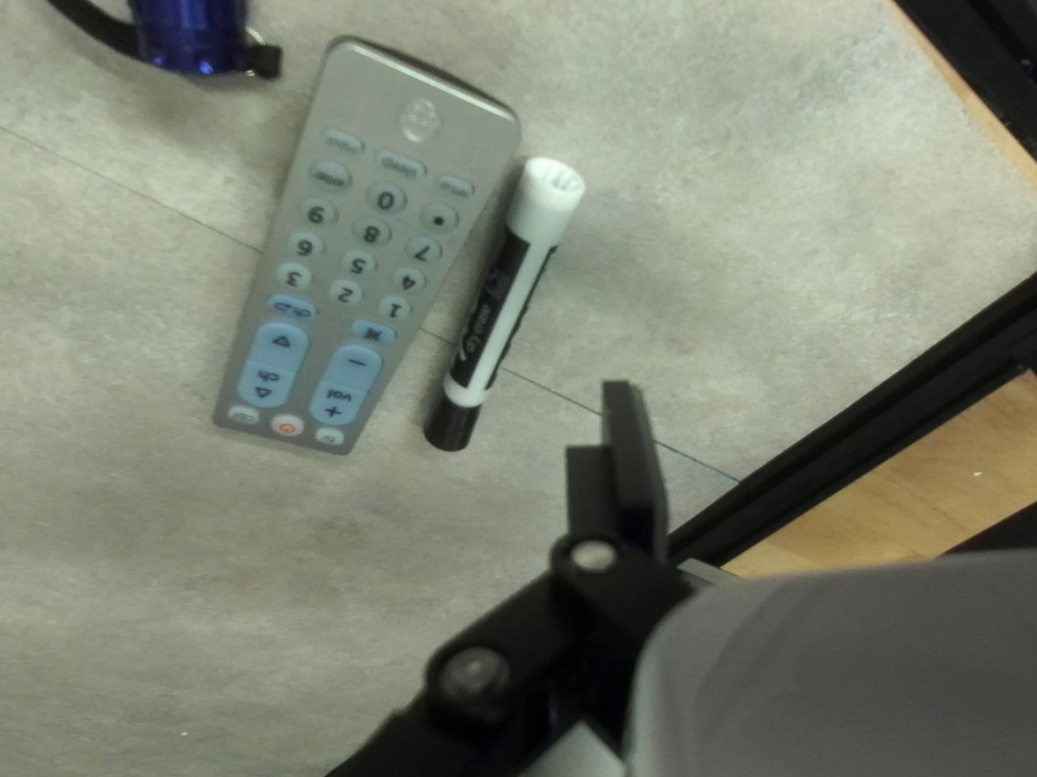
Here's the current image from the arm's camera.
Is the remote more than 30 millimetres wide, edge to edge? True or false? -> True.
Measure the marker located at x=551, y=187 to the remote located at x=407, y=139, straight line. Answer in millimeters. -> 44
